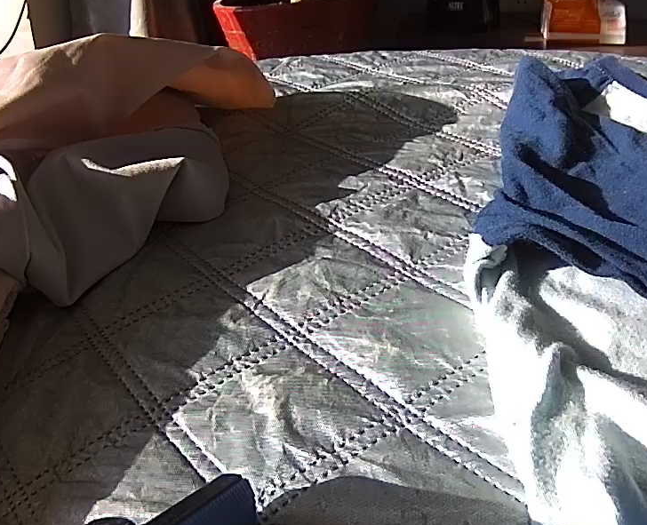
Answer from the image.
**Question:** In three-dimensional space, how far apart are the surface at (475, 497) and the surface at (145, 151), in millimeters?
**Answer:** Approx. 200 millimeters

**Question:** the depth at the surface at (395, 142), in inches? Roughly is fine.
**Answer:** Approx. 13 inches

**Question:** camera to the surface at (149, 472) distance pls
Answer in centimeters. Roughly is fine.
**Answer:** Approx. 17 centimeters

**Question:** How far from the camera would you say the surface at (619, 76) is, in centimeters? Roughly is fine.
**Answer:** Approx. 35 centimeters

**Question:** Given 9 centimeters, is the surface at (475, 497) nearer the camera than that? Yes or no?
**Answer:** No

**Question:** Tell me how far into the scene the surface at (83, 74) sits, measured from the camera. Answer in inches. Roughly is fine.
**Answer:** Approx. 11 inches

